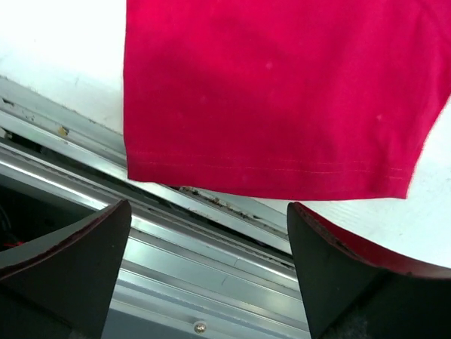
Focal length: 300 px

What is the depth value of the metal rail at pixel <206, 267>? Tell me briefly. Around 9.0 in.
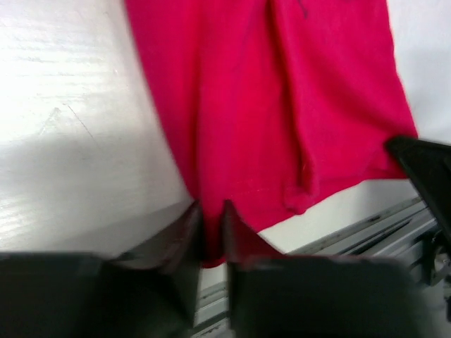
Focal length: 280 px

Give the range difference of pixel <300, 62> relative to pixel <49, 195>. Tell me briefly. About 1.9 in.
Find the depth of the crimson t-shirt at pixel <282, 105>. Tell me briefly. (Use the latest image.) Approximately 6.5 in.
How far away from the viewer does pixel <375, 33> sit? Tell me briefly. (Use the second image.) Roughly 7.8 in from the viewpoint.
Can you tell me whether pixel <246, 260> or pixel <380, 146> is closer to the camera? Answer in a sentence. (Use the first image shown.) Pixel <380, 146> is closer.
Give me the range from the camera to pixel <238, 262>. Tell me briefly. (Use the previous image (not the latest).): Estimated at 9.1 in.
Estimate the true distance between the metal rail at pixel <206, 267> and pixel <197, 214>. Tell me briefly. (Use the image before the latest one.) Roughly 1.7 in in a straight line.
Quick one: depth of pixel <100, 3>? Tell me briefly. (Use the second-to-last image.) Estimated at 6.1 in.
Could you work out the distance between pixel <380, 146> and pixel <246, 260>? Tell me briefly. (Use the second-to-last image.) Looks like 5.0 in.
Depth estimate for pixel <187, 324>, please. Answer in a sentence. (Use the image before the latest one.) The camera is 9.8 in from pixel <187, 324>.
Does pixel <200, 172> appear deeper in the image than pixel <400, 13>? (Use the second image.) no
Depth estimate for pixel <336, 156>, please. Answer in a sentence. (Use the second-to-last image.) Its depth is about 7.8 in.
